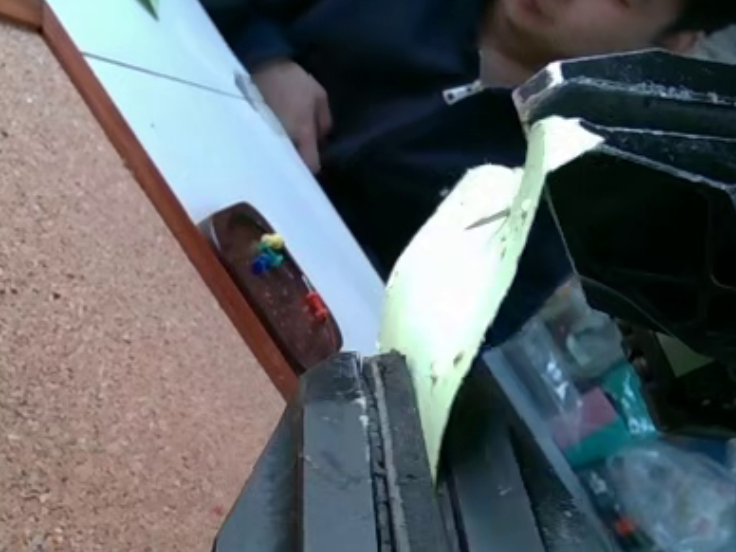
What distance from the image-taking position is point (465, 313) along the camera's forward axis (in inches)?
3.05

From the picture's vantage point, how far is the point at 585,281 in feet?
0.339

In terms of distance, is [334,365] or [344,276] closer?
[334,365]

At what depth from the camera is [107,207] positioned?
243 millimetres

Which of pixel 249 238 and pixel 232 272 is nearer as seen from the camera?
pixel 232 272

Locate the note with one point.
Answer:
(460,274)

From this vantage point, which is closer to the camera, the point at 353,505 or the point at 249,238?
the point at 353,505

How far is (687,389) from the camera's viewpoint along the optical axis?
13.7cm

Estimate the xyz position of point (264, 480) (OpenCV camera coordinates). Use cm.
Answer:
(-1.0, 1.9, 6.9)

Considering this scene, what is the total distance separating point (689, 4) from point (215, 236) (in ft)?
1.611

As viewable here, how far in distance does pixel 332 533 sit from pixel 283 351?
0.249 m

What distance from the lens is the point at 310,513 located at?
6.2cm

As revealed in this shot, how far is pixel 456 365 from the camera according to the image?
0.075m

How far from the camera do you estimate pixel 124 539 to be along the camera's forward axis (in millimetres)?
159

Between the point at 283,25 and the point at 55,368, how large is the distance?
663mm

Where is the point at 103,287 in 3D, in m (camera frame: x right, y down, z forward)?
(-0.077, 0.004, 0.213)

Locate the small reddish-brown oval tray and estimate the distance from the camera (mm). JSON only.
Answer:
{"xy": [272, 281], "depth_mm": 344}

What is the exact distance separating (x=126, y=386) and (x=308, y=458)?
0.140 meters

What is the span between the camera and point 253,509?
6.6 centimetres
